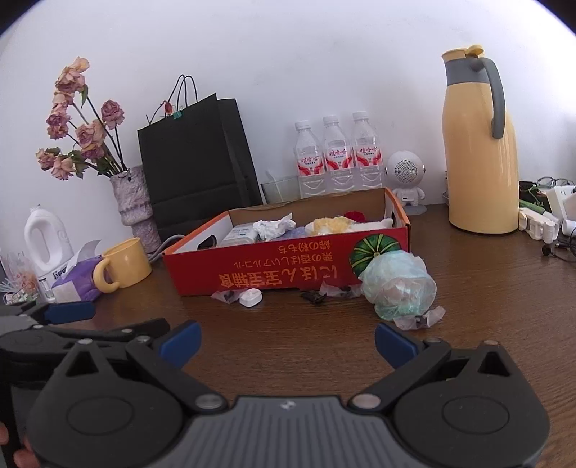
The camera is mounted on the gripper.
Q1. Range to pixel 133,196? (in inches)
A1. 23.9in

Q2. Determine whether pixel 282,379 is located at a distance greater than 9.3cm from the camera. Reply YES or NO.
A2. YES

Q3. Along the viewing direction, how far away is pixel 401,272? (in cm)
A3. 22.1cm

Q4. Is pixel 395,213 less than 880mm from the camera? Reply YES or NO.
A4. YES

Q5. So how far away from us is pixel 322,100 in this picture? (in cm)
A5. 52.6cm

